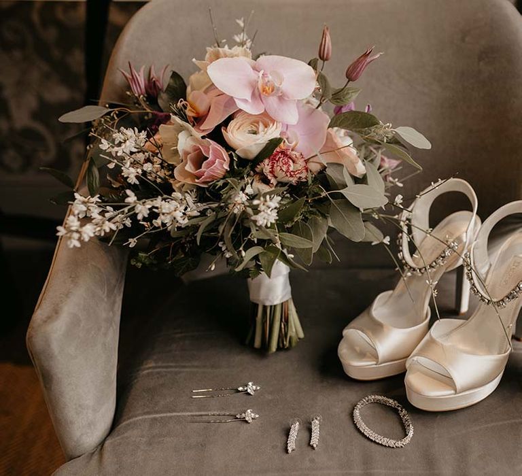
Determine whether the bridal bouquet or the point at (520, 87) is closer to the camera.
The bridal bouquet
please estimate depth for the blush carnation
79.3 cm
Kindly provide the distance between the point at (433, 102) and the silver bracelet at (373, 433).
39.9 cm
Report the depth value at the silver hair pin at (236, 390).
90.4 cm
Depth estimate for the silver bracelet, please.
83.9 cm
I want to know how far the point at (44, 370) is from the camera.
80.0 cm
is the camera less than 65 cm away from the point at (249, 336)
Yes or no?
No
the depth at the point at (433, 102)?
102.3 cm
